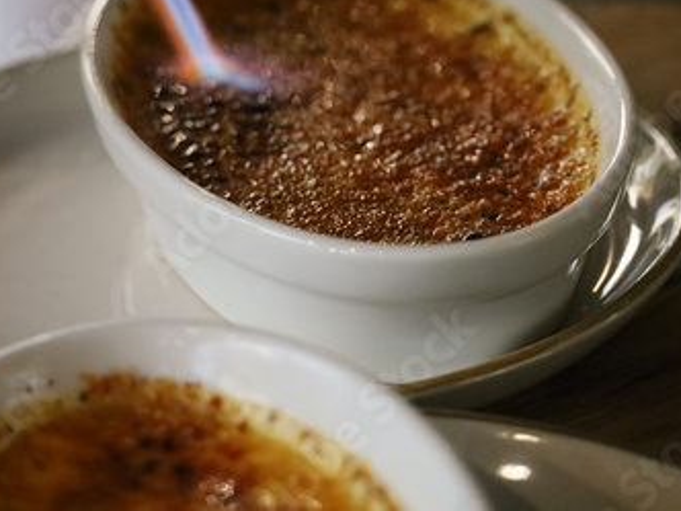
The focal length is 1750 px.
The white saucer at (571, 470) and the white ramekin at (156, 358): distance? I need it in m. 0.067m.
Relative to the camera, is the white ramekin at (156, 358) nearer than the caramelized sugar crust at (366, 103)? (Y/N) Y.
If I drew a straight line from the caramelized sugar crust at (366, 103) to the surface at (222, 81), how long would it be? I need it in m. 0.031m.
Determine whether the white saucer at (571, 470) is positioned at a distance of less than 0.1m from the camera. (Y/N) N.
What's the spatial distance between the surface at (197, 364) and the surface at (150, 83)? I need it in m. 0.112m.
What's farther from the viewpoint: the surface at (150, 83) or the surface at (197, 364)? The surface at (150, 83).
